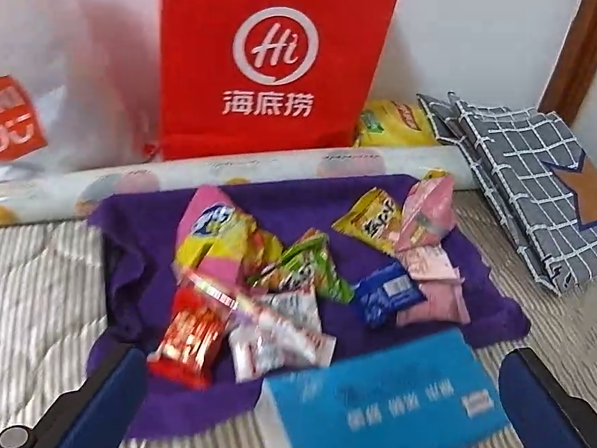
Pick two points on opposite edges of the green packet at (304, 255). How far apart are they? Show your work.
Real size ≈ 4.8 cm
Edges: (300, 288), (309, 229)
Size in pixels = √((309 - 300)² + (288 - 229)²) = 60 px
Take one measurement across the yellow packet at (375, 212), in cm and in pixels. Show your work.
Real size ≈ 5.4 cm
Edges: (362, 241), (385, 191)
Size in pixels = √((385 - 362)² + (241 - 191)²) = 55 px
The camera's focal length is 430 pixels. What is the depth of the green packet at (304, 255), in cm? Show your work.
Depth = focal length × real size / size in pixels = 430 × 4.8 / 60 = 34.4 cm
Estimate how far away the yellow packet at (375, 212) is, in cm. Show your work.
Depth = focal length × real size / size in pixels = 430 × 5.4 / 55 = 42.2 cm
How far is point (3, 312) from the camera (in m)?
0.29
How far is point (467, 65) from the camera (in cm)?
64.0
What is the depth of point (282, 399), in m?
0.24
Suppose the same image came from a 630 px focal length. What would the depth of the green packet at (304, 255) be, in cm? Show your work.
Depth = focal length × real size / size in pixels = 630 × 4.8 / 60 = 50.4 cm
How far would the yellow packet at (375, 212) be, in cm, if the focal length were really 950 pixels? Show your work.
Depth = focal length × real size / size in pixels = 950 × 5.4 / 55 = 93.3 cm
